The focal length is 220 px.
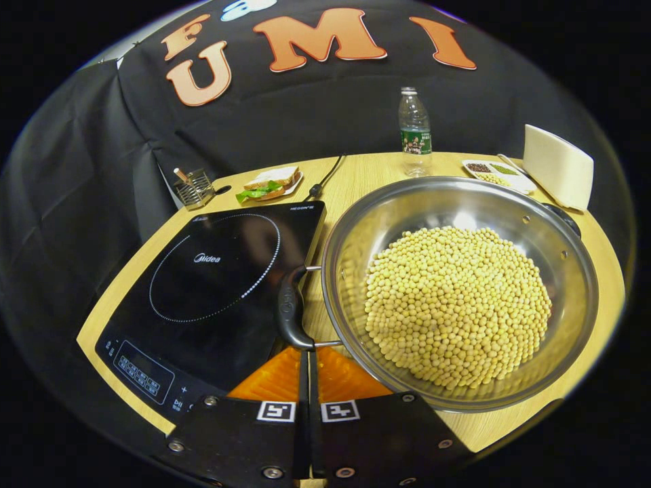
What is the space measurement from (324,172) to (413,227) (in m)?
0.333

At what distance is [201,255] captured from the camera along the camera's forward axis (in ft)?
0.804

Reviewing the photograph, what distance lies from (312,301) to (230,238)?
139 mm

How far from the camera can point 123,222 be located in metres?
0.588

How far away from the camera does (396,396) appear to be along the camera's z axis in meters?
0.064

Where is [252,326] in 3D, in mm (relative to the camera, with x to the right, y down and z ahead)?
(-59, 77, 161)

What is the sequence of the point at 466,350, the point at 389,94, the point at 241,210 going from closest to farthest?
the point at 466,350 → the point at 241,210 → the point at 389,94

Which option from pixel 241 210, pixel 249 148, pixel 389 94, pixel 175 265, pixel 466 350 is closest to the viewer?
pixel 466 350

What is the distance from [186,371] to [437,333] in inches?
8.58

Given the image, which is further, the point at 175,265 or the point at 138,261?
the point at 138,261

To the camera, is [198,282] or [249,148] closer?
[198,282]

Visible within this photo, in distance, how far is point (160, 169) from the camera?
73.4 centimetres

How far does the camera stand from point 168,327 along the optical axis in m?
0.163

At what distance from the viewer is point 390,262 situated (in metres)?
0.232

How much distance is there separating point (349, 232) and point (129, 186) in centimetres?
95.8

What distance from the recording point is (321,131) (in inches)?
24.17

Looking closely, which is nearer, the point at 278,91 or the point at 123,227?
the point at 278,91

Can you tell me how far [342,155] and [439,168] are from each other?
0.277m

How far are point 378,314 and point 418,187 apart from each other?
6.94 inches

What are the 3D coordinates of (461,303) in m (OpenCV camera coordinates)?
(0.131, 0.063, 0.171)

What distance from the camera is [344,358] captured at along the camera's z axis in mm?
112

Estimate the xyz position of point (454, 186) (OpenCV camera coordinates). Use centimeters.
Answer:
(16.8, -8.5, 23.9)

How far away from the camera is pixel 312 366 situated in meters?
0.104
